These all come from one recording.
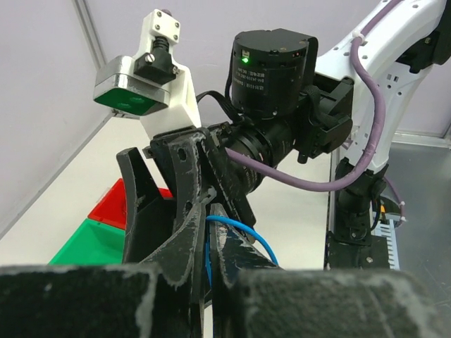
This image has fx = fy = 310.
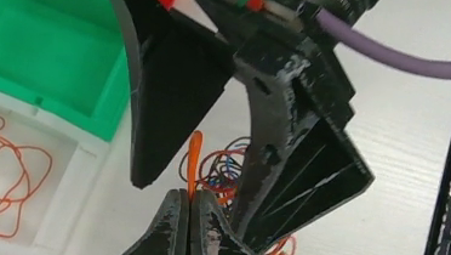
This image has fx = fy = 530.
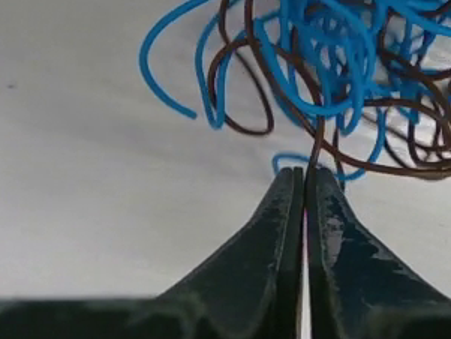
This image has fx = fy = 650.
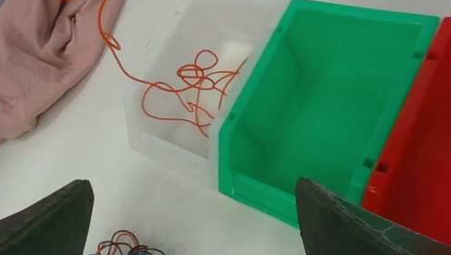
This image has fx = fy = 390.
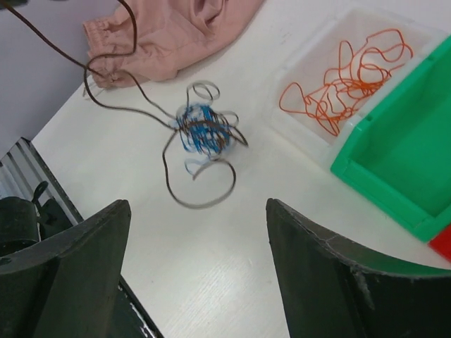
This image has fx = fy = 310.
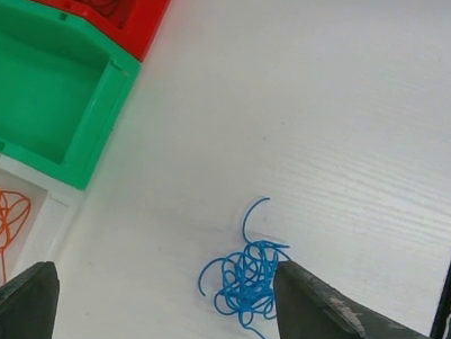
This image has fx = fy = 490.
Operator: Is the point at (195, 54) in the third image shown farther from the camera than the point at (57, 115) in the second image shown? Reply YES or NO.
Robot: NO.
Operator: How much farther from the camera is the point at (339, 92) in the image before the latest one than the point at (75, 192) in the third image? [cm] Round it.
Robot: 23
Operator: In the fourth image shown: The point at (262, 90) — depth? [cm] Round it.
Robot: 34
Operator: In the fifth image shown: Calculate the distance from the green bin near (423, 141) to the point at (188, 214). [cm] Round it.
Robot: 31
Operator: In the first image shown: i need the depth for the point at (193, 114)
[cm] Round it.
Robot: 21
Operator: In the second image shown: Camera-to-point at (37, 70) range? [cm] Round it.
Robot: 52
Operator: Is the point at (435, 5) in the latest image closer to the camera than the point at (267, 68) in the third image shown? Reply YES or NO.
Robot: NO.
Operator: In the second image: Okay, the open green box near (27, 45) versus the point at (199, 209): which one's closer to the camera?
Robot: point at (199, 209)
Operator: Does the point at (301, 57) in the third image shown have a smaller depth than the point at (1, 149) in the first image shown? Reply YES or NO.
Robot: YES.
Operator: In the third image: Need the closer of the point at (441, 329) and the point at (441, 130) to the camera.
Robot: point at (441, 329)
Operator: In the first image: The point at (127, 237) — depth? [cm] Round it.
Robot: 22
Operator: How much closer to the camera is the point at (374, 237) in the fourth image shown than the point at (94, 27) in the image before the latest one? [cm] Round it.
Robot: 52
